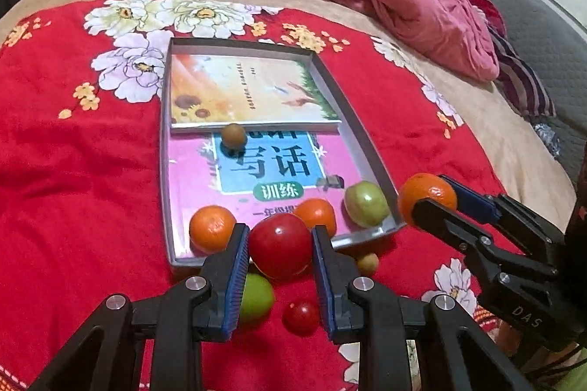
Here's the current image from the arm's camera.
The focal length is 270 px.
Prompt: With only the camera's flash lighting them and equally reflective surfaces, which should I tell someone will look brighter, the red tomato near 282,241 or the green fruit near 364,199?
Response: the red tomato

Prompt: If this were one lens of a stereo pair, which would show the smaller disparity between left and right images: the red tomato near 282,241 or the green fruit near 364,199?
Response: the green fruit

